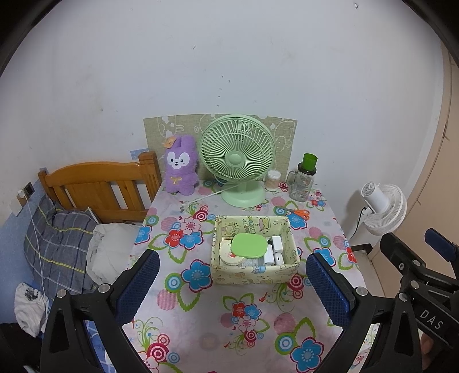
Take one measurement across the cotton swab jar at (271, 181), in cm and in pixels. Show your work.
Actual size ≈ 9.1 cm
Opposite edges: (270, 191), (274, 169)
Size in pixels = sqrt((274 - 270)^2 + (191 - 169)^2) = 22 px
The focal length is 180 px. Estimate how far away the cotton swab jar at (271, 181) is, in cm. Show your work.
Depth = focal length * actual size / size in pixels = 180 * 9.1 / 22 = 74.5 cm
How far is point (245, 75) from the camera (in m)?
0.492
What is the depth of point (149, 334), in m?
0.288
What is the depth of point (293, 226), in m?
0.566
